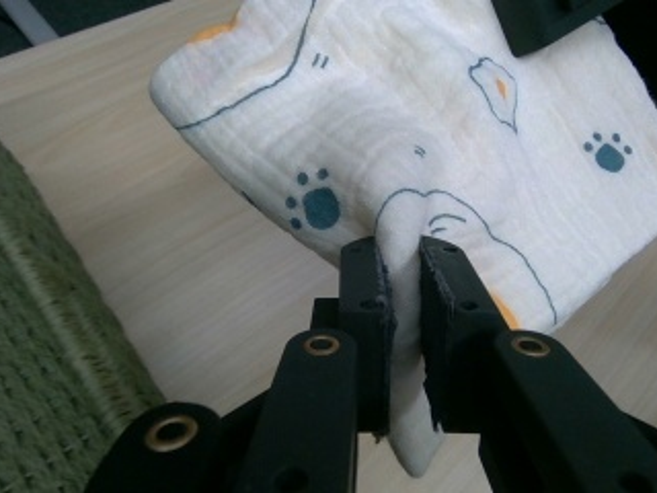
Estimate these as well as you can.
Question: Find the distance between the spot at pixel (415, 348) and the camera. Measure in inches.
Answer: 3.7 in

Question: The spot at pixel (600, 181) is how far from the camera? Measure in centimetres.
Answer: 13.5 cm

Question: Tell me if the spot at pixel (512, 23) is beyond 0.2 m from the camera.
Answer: no

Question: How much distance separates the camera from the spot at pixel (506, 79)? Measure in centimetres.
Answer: 13.5 cm

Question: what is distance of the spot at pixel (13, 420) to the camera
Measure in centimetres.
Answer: 25.1 cm

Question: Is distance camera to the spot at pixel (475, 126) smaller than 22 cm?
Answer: yes

